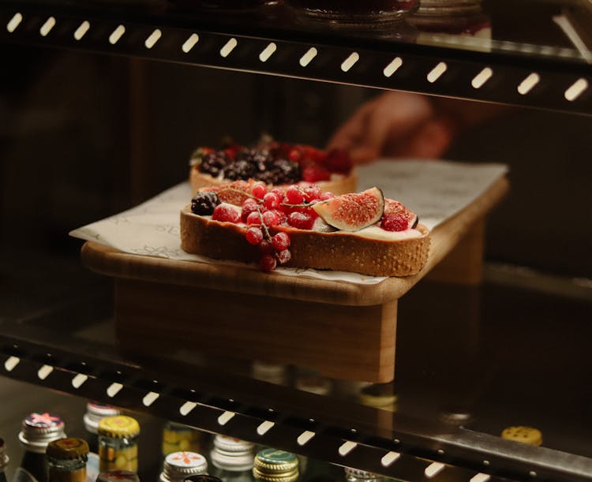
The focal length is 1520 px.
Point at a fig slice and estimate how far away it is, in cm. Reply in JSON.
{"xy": [352, 210], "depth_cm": 86.0}
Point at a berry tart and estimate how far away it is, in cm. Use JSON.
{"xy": [304, 229], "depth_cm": 86.7}
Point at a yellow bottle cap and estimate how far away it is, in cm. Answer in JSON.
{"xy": [67, 449], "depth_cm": 93.9}
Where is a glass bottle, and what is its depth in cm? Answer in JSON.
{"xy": [118, 443], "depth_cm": 98.2}
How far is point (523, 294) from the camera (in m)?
1.049
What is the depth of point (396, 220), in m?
0.868
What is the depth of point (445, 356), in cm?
92.9
